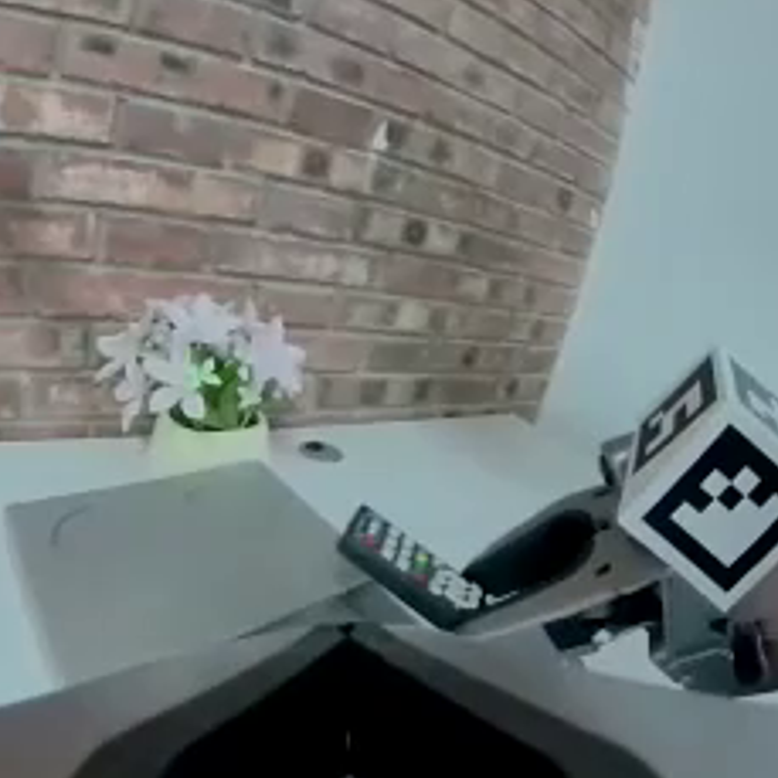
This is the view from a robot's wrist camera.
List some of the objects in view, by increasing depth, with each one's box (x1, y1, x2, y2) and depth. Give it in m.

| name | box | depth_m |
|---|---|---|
| gray laptop | [7, 462, 364, 686] | 0.342 |
| white flower pot | [146, 414, 268, 476] | 0.483 |

